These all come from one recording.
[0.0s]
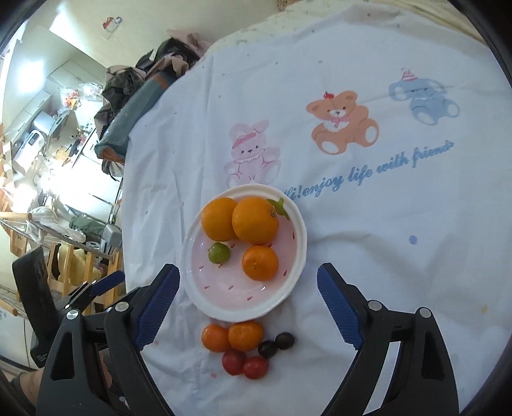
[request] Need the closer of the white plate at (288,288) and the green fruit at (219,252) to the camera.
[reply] The white plate
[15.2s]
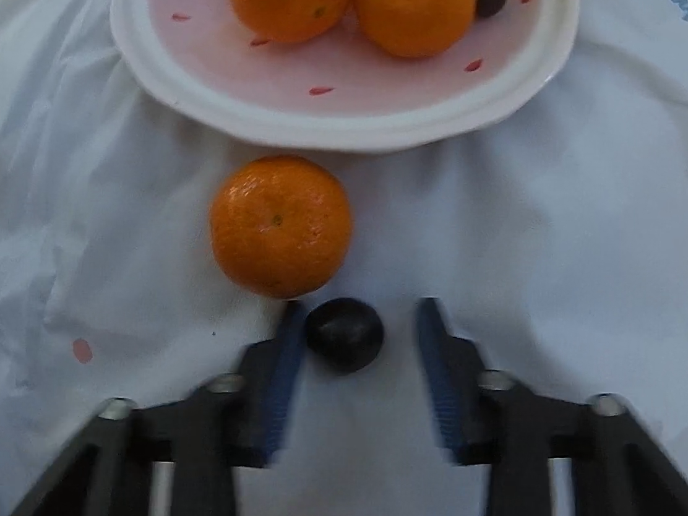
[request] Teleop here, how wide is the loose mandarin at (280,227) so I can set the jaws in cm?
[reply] 4.2 cm
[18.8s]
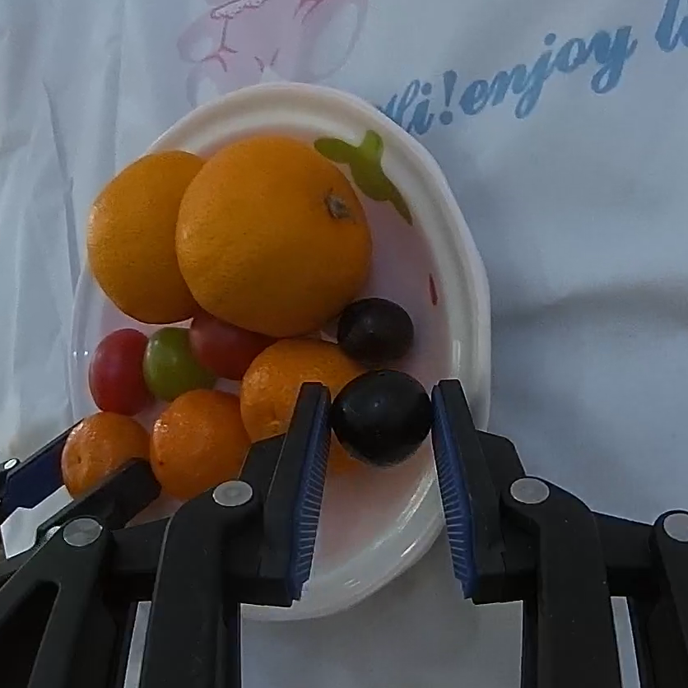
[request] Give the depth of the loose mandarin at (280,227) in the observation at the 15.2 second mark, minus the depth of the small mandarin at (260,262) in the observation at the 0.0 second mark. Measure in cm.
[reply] -12.5 cm
